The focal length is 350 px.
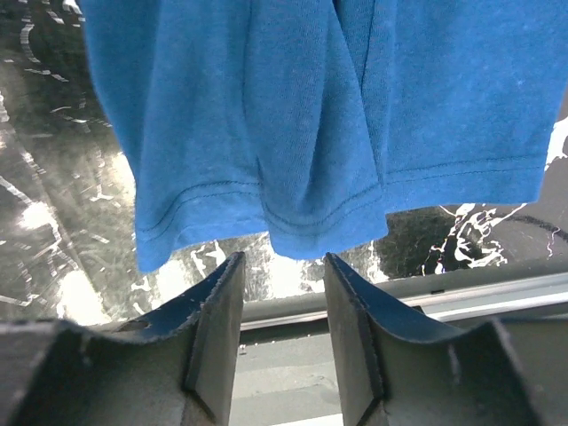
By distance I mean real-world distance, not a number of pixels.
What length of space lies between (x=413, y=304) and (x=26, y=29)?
0.924 feet

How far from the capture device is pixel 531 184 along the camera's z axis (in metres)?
0.185

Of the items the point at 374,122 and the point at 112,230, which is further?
the point at 112,230

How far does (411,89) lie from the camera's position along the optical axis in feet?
0.524

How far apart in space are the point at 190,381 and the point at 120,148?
0.130 metres

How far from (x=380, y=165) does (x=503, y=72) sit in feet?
0.244

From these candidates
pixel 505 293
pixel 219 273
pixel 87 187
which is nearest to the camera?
pixel 219 273

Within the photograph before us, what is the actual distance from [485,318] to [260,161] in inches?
9.23

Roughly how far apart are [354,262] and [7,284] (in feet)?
0.676

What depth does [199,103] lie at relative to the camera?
152 millimetres

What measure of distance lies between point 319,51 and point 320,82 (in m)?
0.010

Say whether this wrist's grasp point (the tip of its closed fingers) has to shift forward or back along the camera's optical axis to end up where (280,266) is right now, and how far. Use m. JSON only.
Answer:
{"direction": "forward", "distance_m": 0.068}

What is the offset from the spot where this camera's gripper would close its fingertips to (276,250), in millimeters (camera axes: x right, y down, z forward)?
(-4, -3, 20)

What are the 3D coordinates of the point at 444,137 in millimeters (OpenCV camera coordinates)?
(80, -40, 176)

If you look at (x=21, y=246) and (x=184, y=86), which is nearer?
(x=184, y=86)

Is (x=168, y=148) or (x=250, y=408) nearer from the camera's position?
(x=168, y=148)

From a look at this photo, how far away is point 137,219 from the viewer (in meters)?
0.156

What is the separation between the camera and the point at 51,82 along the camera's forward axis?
144 millimetres

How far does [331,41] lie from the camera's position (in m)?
0.128

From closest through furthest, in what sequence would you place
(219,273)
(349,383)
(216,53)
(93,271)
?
(349,383) → (219,273) → (216,53) → (93,271)

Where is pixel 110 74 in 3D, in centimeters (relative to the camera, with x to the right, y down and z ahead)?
(-7.1, -5.7, 13.7)

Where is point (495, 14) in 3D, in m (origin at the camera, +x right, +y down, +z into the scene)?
(0.089, -0.087, 0.147)

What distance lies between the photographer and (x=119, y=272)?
0.204 metres

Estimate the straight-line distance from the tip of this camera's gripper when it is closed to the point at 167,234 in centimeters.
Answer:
5.9

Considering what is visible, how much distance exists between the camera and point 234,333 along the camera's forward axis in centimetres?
12.1

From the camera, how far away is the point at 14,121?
150 mm

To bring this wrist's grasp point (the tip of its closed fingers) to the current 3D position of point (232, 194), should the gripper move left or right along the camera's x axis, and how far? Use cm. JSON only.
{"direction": "left", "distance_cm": 2.6}
